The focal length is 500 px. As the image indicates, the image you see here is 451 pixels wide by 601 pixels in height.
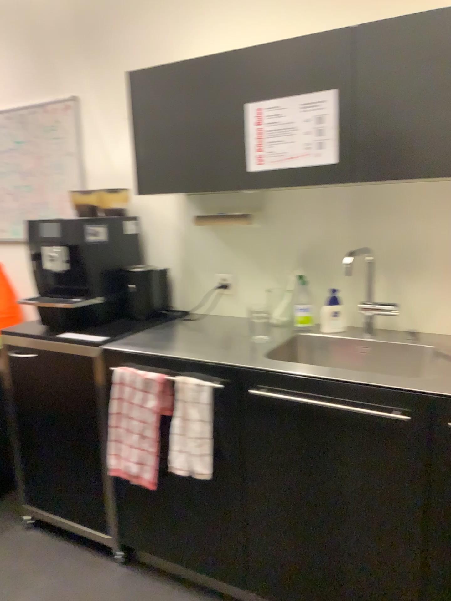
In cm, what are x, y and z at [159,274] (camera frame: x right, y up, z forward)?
(-28, 8, 216)

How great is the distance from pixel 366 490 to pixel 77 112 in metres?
2.10

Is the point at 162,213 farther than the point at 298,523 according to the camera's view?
Yes

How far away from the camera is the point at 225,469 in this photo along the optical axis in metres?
1.62

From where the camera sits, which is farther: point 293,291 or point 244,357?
point 293,291

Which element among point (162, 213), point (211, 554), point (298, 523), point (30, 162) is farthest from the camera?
point (30, 162)

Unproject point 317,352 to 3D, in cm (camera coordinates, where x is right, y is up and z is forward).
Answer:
(34, -21, 183)

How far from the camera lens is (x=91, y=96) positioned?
2.40 m

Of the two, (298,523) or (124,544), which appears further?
(124,544)

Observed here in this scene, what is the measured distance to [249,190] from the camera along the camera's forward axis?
204 centimetres

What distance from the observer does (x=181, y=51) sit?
2100 millimetres

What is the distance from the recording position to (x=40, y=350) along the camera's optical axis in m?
1.95

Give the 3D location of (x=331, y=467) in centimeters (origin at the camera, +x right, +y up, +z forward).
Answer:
(31, -50, 145)

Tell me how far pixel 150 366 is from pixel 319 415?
0.60m

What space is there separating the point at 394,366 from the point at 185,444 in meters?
0.70

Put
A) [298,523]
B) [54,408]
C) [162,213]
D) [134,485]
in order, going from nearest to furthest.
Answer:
[298,523], [134,485], [54,408], [162,213]

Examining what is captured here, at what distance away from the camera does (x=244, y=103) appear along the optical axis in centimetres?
165

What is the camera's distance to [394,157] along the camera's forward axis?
1.46m

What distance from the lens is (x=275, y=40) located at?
1871 mm

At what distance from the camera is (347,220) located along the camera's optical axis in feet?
6.28

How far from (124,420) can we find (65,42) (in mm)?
1835

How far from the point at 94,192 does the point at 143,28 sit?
29.2 inches

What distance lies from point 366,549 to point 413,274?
0.93 meters
